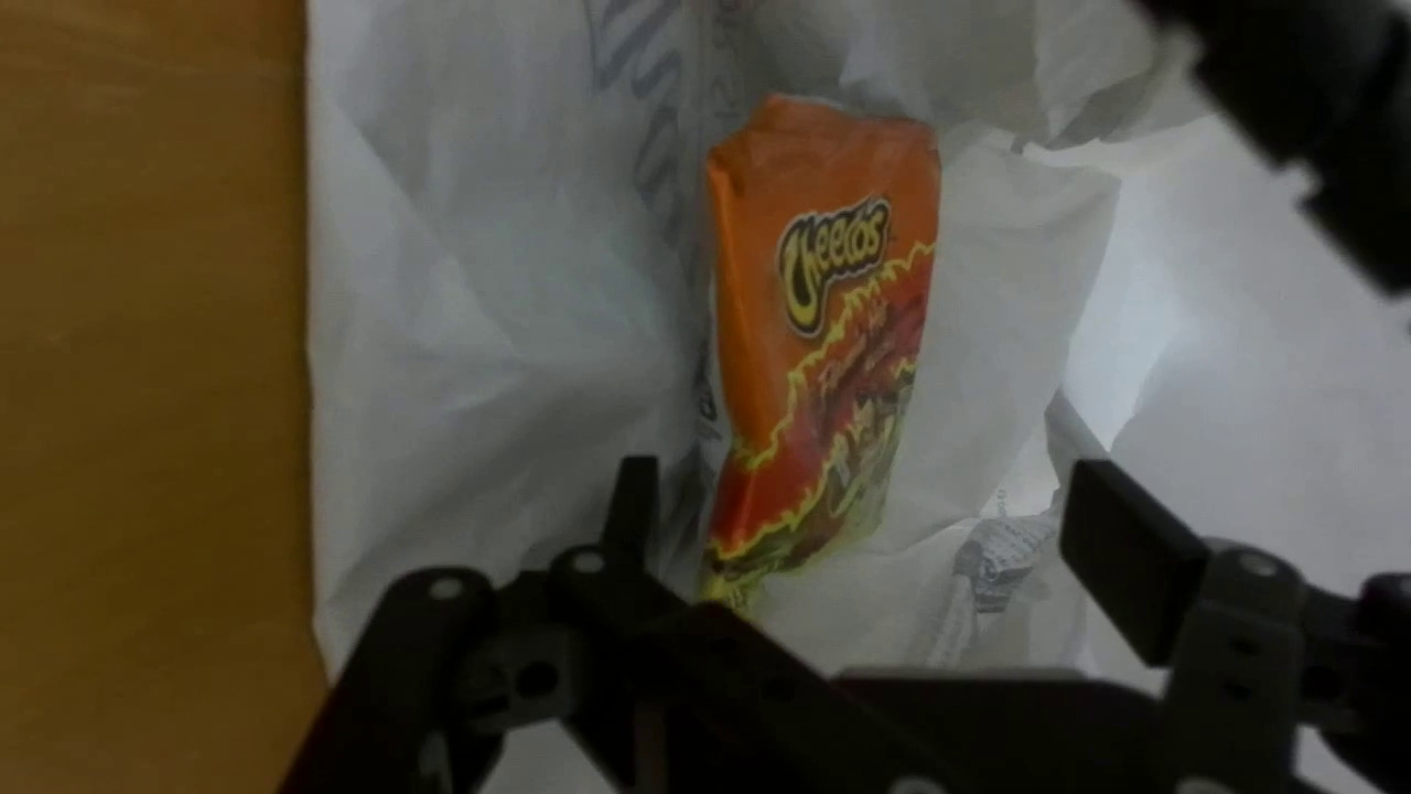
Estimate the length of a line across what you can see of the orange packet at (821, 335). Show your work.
Real size: about 10.2 cm
Edges: (821, 553), (823, 104)
Size in pixels = sqrt((823 - 821)^2 + (553 - 104)^2) = 449 px
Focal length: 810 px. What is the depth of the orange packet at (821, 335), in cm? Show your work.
Distance from the camera = focal length * real size / size in pixels = 810 * 10.2 / 449 = 18.4 cm
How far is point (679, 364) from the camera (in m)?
0.165
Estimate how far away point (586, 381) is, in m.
0.145
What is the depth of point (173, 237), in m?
0.101
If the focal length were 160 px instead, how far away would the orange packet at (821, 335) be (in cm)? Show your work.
Distance from the camera = focal length * real size / size in pixels = 160 * 10.2 / 449 = 3.6 cm
